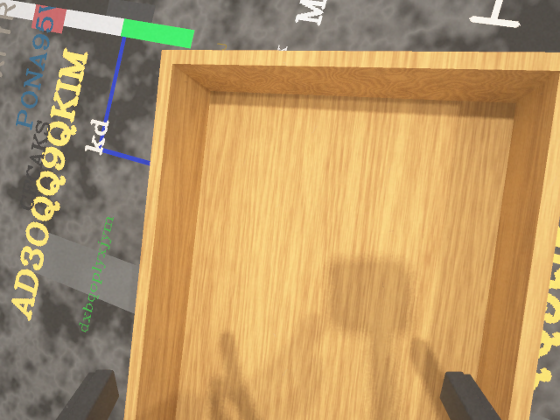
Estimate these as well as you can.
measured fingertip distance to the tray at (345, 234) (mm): 112
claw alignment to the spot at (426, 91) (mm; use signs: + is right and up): (78, 88)
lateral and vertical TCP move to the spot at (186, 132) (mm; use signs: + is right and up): (-57, 64)
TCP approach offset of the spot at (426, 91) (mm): 108
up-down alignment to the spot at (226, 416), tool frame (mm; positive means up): -117
